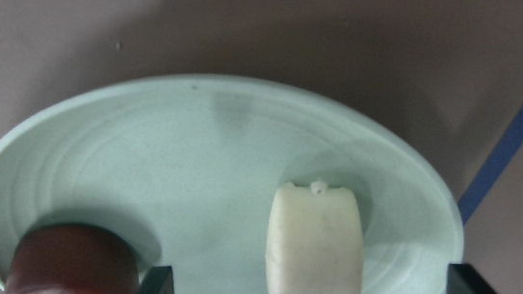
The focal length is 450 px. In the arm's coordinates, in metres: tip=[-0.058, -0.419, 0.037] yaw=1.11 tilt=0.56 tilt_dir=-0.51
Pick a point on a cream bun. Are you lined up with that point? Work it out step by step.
Cream bun: pixel (315, 251)
Spot straight below the gripper: (306, 266)
Offset right in the picture ~ 0.004 m
Offset up in the picture ~ 0.003 m
Picture right, in the arm's axes = (cos(yaw), sin(yaw)) = (cos(1.11), sin(1.11)) = (0.445, 0.896)
Picture up, in the arm's axes = (-sin(yaw), cos(yaw)) = (-0.896, 0.445)
Move = offset right * picture right + offset up * picture up = 0.004 * (0.445, 0.896) + 0.003 * (-0.896, 0.445) = (-0.001, 0.005) m
Goal = tip + move = (-0.058, -0.419) + (-0.001, 0.005) = (-0.059, -0.414) m
Distance to move = sqrt((-0.001)**2 + 0.005**2) = 0.005 m
Lined up (within 0.02 m)? 0.005 < 0.02, so yes
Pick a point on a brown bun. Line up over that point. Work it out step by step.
Brown bun: pixel (70, 278)
Spot straight below the gripper: (306, 266)
Offset right in the picture ~ -0.092 m
Offset up in the picture ~ -0.014 m
Picture right, in the arm's axes = (cos(yaw), sin(yaw)) = (cos(1.11), sin(1.11)) = (0.445, 0.896)
Picture up, in the arm's axes = (-sin(yaw), cos(yaw)) = (-0.896, 0.445)
Move = offset right * picture right + offset up * picture up = -0.092 * (0.445, 0.896) + (-0.014) * (-0.896, 0.445) = (-0.028, -0.089) m
Goal = tip + move = (-0.058, -0.419) + (-0.028, -0.089) = (-0.086, -0.508) m
Distance to move = sqrt((-0.028)**2 + (-0.089)**2) = 0.093 m
Lined up before the move (within 0.02 m)? 0.093 >= 0.02, so no
